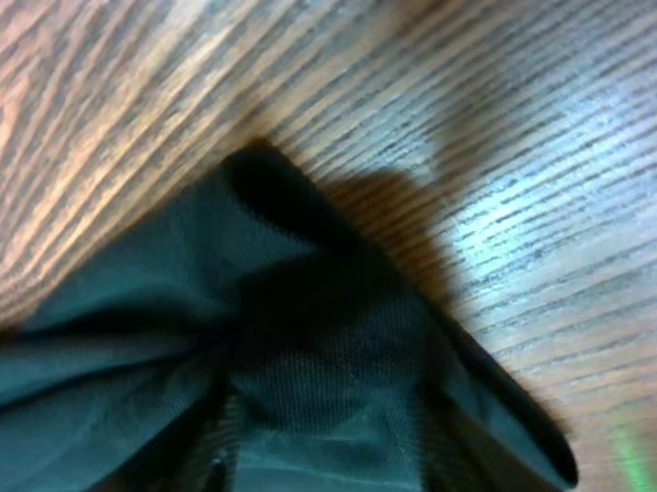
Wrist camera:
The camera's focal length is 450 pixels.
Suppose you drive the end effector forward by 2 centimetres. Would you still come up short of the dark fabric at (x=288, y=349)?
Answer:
no
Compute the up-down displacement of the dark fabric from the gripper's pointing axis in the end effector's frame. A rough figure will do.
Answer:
up: 1 centimetre
